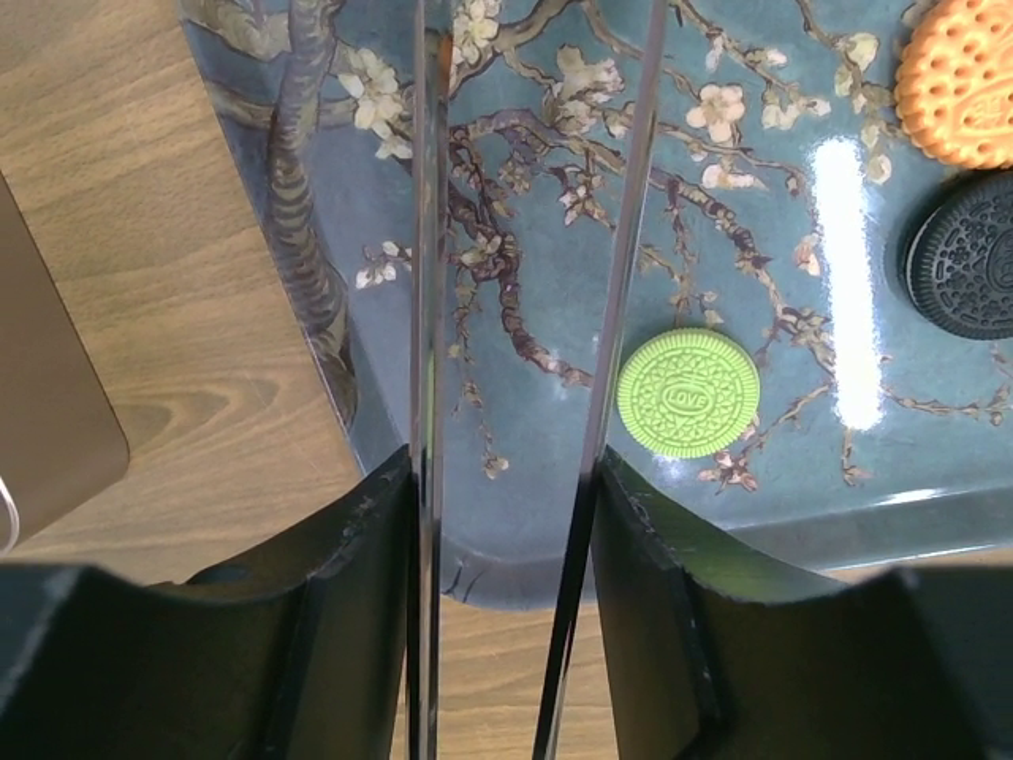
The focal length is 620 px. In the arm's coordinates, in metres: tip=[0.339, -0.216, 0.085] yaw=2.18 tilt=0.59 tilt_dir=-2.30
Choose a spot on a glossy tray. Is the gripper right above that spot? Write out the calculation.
Glossy tray: at (789, 182)
Spot straight below the gripper: (537, 375)
Offset right in the picture ≈ 0.074 m
Offset up in the picture ≈ 0.063 m
Picture right, in the arm's axes = (cos(yaw), sin(yaw)) = (cos(2.18), sin(2.18)) = (-0.572, 0.820)
Picture up, in the arm's axes = (-sin(yaw), cos(yaw)) = (-0.820, -0.572)
Move = offset right * picture right + offset up * picture up = 0.074 * (-0.572, 0.820) + 0.063 * (-0.820, -0.572) = (-0.094, 0.025) m
Goal = tip + move = (0.339, -0.216) + (-0.094, 0.025) = (0.245, -0.191) m
Length of the move = sqrt((-0.094)^2 + 0.025^2) = 0.097 m
Lined up (within 0.02 m)? 0.097 >= 0.02, so no
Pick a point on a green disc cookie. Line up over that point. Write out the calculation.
Green disc cookie: at (687, 395)
Spot straight below the gripper: (537, 375)
Offset right in the picture ≈ 0.049 m
Offset up in the picture ≈ -0.003 m
Picture right, in the arm's axes = (cos(yaw), sin(yaw)) = (cos(2.18), sin(2.18)) = (-0.572, 0.820)
Picture up, in the arm's axes = (-sin(yaw), cos(yaw)) = (-0.820, -0.572)
Move = offset right * picture right + offset up * picture up = 0.049 * (-0.572, 0.820) + (-0.003) * (-0.820, -0.572) = (-0.026, 0.042) m
Goal = tip + move = (0.339, -0.216) + (-0.026, 0.042) = (0.313, -0.174) m
Length of the move = sqrt((-0.026)^2 + 0.042^2) = 0.049 m
Lined up before moving (within 0.02 m)? 0.049 >= 0.02, so no
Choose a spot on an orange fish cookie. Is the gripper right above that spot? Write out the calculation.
Orange fish cookie: at (955, 78)
Spot straight below the gripper: (537, 375)
Offset right in the picture ≈ 0.109 m
Offset up in the picture ≈ 0.088 m
Picture right, in the arm's axes = (cos(yaw), sin(yaw)) = (cos(2.18), sin(2.18)) = (-0.572, 0.820)
Picture up, in the arm's axes = (-sin(yaw), cos(yaw)) = (-0.820, -0.572)
Move = offset right * picture right + offset up * picture up = 0.109 * (-0.572, 0.820) + 0.088 * (-0.820, -0.572) = (-0.135, 0.039) m
Goal = tip + move = (0.339, -0.216) + (-0.135, 0.039) = (0.204, -0.177) m
Length of the move = sqrt((-0.135)^2 + 0.039^2) = 0.141 m
Lined up (within 0.02 m)? 0.141 >= 0.02, so no
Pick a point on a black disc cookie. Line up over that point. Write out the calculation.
Black disc cookie: at (958, 268)
Spot straight below the gripper: (537, 375)
Offset right in the picture ≈ 0.119 m
Offset up in the picture ≈ 0.040 m
Picture right, in the arm's axes = (cos(yaw), sin(yaw)) = (cos(2.18), sin(2.18)) = (-0.572, 0.820)
Picture up, in the arm's axes = (-sin(yaw), cos(yaw)) = (-0.820, -0.572)
Move = offset right * picture right + offset up * picture up = 0.119 * (-0.572, 0.820) + 0.040 * (-0.820, -0.572) = (-0.101, 0.075) m
Goal = tip + move = (0.339, -0.216) + (-0.101, 0.075) = (0.238, -0.141) m
Length of the move = sqrt((-0.101)^2 + 0.075^2) = 0.126 m
Lined up before moving (within 0.02 m)? 0.126 >= 0.02, so no
